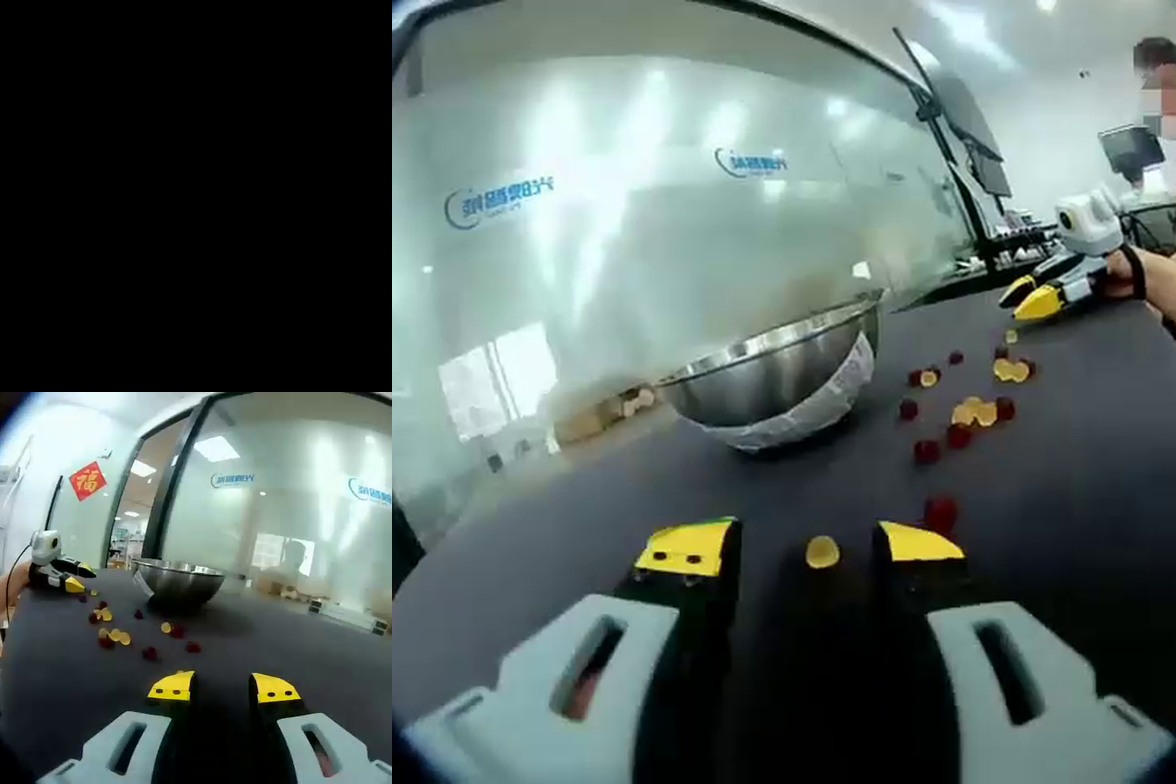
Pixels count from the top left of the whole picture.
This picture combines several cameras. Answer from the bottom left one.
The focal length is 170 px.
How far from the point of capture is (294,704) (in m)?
0.057

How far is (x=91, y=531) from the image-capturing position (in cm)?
149.4

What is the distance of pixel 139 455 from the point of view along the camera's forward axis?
1510 mm

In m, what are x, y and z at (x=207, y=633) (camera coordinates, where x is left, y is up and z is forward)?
(-0.018, -0.072, 0.267)

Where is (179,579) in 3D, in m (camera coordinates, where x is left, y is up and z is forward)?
(0.027, 0.013, 0.280)

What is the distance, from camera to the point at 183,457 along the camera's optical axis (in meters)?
0.907

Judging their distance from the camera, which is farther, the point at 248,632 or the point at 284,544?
the point at 284,544

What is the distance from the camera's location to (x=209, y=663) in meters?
0.180

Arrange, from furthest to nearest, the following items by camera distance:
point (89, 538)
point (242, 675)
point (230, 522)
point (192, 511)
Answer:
point (89, 538), point (192, 511), point (230, 522), point (242, 675)

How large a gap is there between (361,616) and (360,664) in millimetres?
431

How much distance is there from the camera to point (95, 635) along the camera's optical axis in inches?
7.34

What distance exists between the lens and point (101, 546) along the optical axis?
1.620 meters

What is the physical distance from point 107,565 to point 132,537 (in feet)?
2.085

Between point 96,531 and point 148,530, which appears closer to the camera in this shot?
point 148,530

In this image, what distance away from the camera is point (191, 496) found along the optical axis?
86.7cm

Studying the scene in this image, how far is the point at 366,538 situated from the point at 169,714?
72.9 centimetres

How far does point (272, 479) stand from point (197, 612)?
64.8 cm
